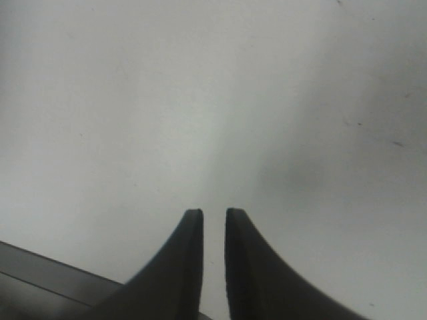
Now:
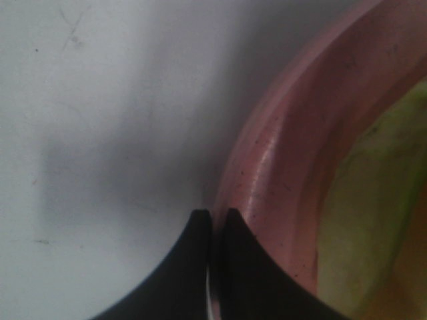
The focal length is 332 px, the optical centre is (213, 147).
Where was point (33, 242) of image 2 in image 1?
[398, 138]
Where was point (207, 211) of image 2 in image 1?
on the gripper
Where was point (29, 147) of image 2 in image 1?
[417, 63]
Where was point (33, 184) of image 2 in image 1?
[412, 92]
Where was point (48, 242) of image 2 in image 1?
[409, 140]
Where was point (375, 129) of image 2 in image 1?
out of view
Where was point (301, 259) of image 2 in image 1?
out of view
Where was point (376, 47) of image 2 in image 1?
out of view
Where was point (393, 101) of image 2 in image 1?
out of view
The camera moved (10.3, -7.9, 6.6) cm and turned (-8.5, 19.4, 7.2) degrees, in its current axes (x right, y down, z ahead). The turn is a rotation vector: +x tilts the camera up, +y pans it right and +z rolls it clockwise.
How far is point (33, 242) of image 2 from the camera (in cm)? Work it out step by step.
In image 1: (398, 138)
Lens distortion: small
With the camera's turn undone = (398, 138) rotated by (8.5, -19.4, -7.2) degrees = (267, 77)
Parallax in x = 267 - 33 = 234 px
Pixels from centre = 267 - 213 = 54 px
Depth = (focal length · move right - pixels from centre · move ahead) / parallax = (332 · 10.3 - 54 · 6.6) / 234 = (3419.6 - 356.4) / 234 = 3063.2 / 234 = 13.1 cm
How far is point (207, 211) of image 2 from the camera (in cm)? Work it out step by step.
In image 1: it moves with the camera, so can't triangulate
Estimated depth ≈ 11.5 cm
